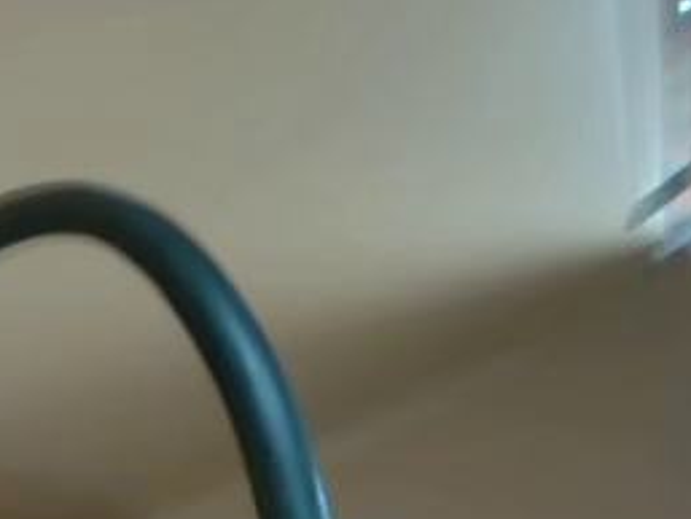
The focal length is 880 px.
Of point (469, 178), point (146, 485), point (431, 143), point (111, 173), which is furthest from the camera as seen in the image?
point (146, 485)

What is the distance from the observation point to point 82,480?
91.1cm

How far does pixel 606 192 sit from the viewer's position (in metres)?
0.85

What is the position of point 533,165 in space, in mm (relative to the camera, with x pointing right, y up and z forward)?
(164, 82, 768)

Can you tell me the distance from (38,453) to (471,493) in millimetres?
462

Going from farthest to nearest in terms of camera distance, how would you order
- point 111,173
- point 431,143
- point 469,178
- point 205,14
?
point 469,178 → point 431,143 → point 111,173 → point 205,14

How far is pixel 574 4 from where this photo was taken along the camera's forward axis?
0.63m

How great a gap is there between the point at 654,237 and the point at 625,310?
3.56 inches

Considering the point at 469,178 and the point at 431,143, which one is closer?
the point at 431,143

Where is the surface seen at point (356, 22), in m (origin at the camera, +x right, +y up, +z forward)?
(0.006, 0.152, 0.561)

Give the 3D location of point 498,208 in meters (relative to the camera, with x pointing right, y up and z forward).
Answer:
(0.139, 0.046, 0.800)

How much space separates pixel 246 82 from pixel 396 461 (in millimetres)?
578

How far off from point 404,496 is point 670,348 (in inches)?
13.31

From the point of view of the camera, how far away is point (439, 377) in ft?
3.37

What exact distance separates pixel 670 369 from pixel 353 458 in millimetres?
370

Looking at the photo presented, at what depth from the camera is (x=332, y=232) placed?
728 mm

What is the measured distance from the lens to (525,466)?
0.96 meters

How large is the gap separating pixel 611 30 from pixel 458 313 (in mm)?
357

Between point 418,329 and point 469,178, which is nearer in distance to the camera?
point 469,178

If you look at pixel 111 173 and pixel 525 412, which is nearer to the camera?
pixel 111 173

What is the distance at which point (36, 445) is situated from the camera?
82.5cm

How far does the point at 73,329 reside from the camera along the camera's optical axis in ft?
2.32

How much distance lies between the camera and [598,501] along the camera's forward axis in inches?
36.33
